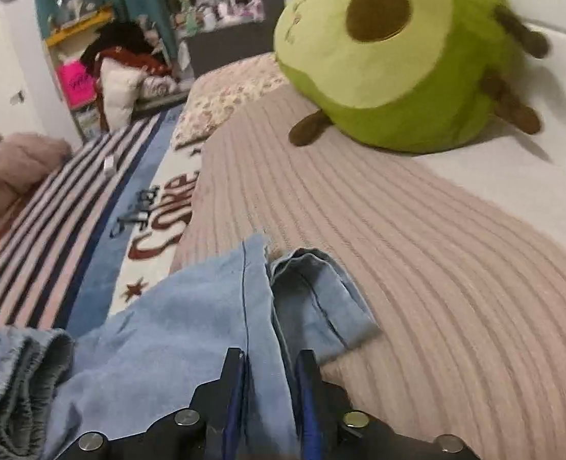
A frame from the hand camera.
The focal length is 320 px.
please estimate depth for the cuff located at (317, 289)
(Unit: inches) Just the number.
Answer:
6.2
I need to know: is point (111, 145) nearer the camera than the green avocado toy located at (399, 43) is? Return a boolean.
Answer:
False
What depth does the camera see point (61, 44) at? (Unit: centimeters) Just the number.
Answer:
183.4
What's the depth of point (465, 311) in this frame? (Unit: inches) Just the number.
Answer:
4.9
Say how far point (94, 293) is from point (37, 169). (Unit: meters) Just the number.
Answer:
0.757
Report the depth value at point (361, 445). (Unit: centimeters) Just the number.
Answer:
6.4
